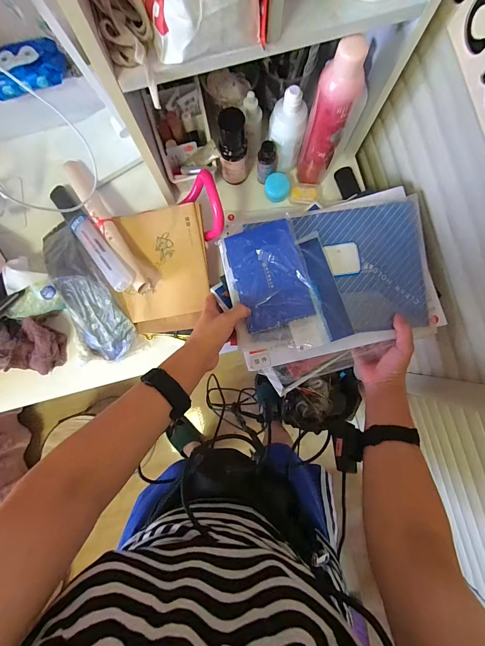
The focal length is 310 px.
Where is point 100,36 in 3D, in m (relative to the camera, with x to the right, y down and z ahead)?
(-0.141, -0.284, 0.307)

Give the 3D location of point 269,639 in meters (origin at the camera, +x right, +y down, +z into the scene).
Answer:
(0.018, 0.206, 0.201)

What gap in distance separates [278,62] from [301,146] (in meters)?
0.155

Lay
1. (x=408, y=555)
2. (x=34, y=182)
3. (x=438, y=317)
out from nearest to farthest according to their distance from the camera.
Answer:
(x=408, y=555) → (x=438, y=317) → (x=34, y=182)

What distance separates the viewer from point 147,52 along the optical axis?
333mm

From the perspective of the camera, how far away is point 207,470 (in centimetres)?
44.8

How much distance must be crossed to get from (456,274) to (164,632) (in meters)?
0.555

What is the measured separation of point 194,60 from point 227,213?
11.29 inches

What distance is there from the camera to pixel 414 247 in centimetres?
50.6

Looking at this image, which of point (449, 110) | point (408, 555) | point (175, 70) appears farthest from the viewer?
point (449, 110)

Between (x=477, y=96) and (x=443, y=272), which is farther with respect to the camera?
(x=443, y=272)

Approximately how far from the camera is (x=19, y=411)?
3.915ft

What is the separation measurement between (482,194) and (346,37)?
0.840 feet

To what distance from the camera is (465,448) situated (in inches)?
25.12

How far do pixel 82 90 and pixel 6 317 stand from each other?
1.441 feet

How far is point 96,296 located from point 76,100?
1.223 ft

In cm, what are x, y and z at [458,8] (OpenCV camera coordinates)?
(25.5, -37.2, 36.7)

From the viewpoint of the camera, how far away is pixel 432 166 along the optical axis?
484mm

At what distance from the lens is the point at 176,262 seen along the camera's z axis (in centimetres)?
54.4

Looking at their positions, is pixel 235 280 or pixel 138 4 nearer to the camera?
pixel 138 4

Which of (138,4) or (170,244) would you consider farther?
(170,244)

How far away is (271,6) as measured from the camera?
0.299 metres

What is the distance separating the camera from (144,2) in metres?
0.303
